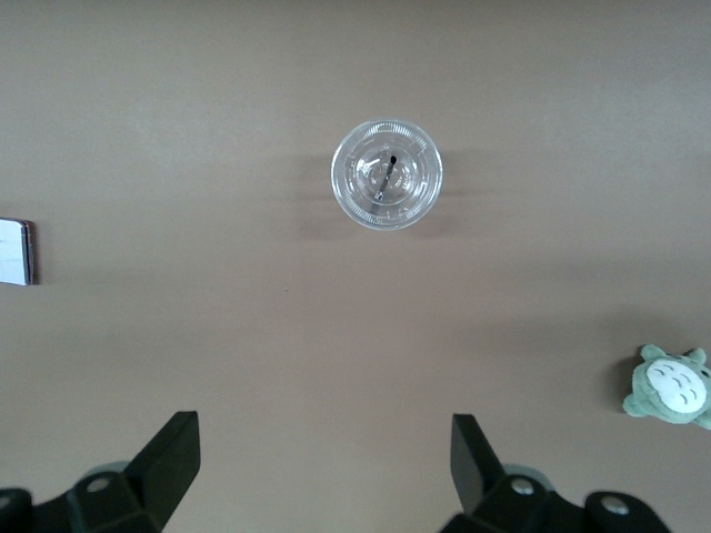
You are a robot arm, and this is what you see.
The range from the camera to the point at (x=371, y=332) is 56.1 cm.
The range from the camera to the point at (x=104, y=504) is 9.9 cm.
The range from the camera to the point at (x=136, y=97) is 52.2 cm.
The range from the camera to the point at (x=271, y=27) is 49.7 cm.
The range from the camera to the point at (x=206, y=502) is 62.9 cm.
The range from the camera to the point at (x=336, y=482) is 60.8 cm.
